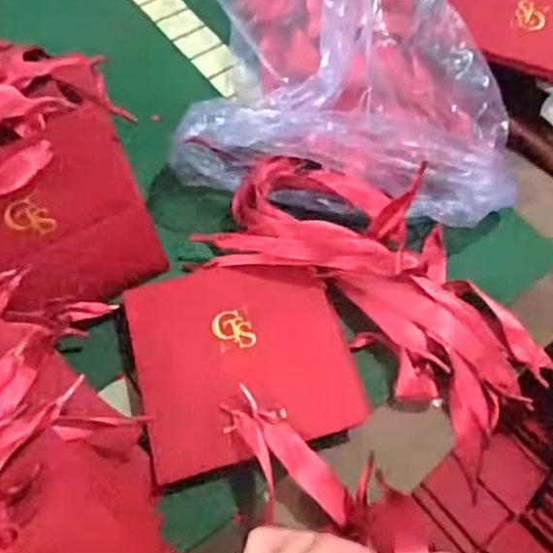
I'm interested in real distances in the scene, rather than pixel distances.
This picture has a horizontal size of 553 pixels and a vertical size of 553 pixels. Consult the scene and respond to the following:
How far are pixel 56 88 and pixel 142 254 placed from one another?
13.2 centimetres

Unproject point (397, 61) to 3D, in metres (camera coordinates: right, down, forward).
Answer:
(0.102, -0.182, 0.537)

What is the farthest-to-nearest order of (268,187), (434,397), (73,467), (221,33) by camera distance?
(221,33), (268,187), (434,397), (73,467)

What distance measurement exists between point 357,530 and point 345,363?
10.6cm

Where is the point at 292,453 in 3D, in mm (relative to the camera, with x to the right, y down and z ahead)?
(11, 112, 413)

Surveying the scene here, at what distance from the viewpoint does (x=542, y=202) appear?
53.9 centimetres

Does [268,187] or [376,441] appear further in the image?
[376,441]

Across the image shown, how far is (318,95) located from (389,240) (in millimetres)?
124

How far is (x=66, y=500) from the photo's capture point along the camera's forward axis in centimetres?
38.4

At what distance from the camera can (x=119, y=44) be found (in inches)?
24.17

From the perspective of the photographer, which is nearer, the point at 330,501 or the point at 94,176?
the point at 330,501

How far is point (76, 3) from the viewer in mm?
636

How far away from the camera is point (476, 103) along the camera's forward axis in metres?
0.485

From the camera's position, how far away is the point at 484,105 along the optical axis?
48.2cm

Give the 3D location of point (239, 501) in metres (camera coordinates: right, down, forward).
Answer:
(-0.023, 0.146, 0.425)

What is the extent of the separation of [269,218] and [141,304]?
114mm

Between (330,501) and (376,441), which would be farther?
(376,441)

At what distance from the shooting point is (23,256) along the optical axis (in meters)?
0.429

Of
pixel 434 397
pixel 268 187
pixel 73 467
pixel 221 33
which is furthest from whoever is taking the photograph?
pixel 221 33

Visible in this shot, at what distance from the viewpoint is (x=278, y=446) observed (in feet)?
1.360

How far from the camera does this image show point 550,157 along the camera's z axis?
54.0cm

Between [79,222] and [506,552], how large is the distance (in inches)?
21.05

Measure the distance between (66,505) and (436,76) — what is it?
0.409 m
